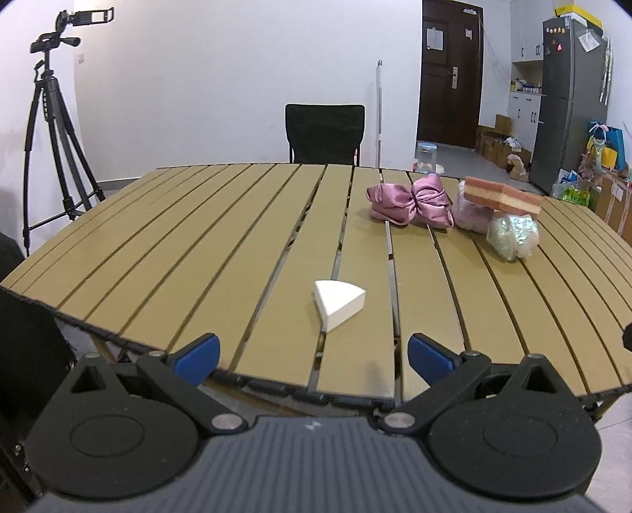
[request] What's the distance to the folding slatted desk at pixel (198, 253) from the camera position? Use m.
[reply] 0.33m
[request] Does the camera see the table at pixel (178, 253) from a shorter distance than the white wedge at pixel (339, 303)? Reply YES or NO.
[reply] NO
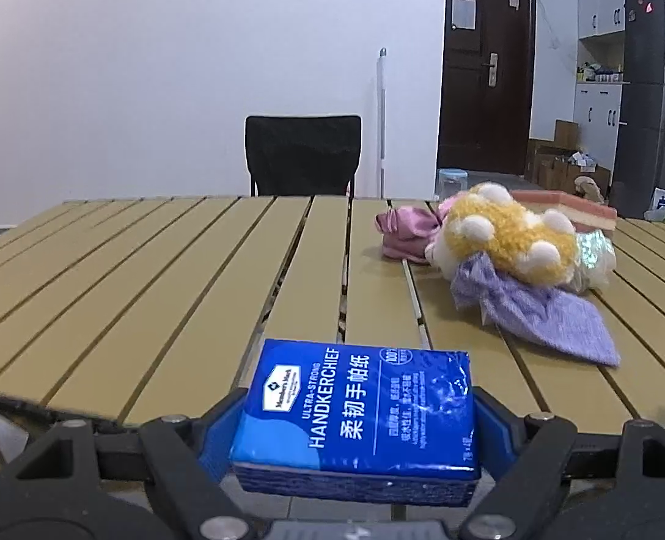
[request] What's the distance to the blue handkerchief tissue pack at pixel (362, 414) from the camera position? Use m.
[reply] 0.13m
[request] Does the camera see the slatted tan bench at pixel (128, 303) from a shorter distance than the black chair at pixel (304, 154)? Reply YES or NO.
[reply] YES
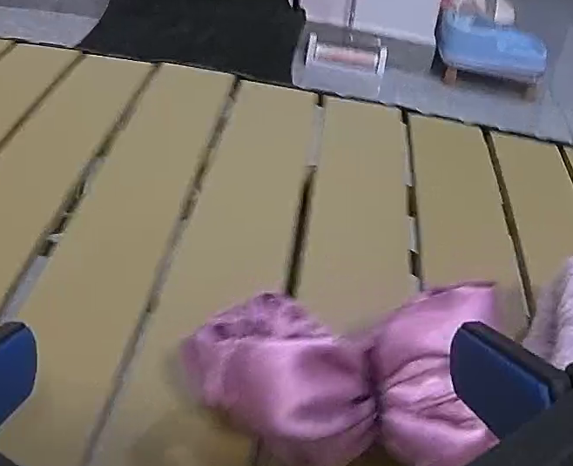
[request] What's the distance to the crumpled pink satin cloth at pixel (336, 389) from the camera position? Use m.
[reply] 0.20m
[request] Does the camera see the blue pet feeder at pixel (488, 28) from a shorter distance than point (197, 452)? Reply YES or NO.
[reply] NO
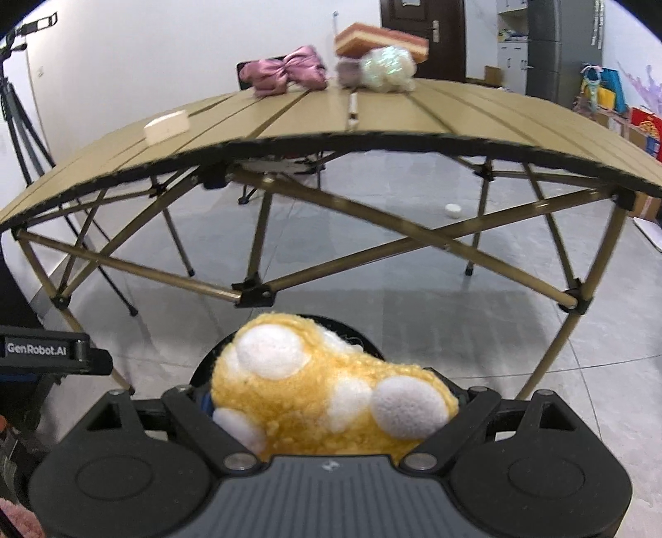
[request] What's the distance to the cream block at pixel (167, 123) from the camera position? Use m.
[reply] 0.21m
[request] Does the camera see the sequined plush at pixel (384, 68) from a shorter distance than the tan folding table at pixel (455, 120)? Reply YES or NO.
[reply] NO
